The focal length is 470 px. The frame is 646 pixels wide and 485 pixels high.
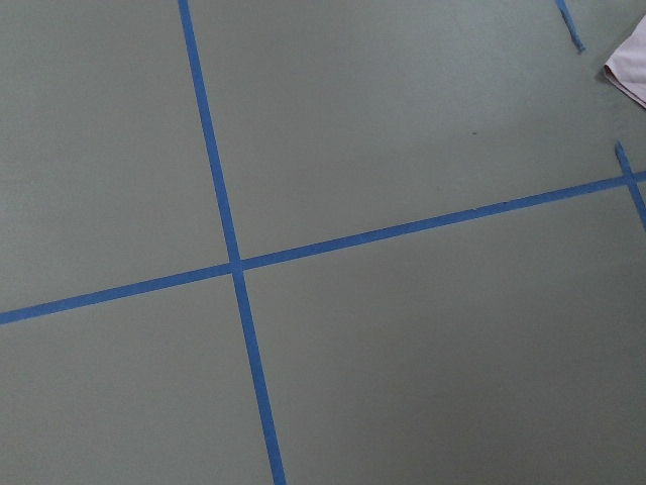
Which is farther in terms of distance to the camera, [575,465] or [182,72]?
[182,72]

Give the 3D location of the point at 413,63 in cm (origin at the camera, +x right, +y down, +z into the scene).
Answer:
(9.4, -19.0, 49.0)

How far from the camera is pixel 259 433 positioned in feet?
1.330

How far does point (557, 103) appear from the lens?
0.490 meters

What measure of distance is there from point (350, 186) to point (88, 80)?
27.9 cm

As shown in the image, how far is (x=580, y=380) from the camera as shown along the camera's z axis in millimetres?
432

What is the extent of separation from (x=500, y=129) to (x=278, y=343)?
307 mm

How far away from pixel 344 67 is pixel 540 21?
225mm

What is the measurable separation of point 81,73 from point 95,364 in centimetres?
28.2

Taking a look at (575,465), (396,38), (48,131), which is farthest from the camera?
(396,38)

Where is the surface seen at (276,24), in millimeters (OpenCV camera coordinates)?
(-49, -230, 489)

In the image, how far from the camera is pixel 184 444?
0.400 meters

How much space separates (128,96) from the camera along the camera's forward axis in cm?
46.2

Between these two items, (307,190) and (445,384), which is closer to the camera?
(445,384)

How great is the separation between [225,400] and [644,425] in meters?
0.381

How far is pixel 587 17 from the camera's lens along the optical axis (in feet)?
1.690

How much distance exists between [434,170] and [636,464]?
325mm

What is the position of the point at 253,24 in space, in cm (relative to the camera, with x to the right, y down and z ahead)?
(-7.2, -22.9, 48.7)

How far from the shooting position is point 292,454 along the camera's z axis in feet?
1.324

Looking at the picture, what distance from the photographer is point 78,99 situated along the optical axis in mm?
458

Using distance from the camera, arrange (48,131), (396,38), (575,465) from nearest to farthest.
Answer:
(575,465), (48,131), (396,38)

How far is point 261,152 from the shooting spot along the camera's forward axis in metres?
0.459
